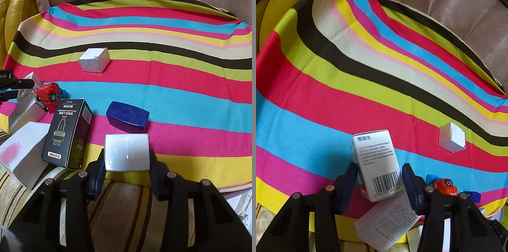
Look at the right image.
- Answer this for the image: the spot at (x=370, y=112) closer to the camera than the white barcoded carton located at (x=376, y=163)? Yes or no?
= no
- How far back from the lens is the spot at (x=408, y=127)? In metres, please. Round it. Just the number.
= 0.19
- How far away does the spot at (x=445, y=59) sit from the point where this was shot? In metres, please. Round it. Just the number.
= 0.38
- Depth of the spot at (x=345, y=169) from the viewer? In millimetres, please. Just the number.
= 135
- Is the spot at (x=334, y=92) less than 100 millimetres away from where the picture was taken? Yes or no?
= no
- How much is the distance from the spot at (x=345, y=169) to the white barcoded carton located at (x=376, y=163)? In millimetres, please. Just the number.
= 49
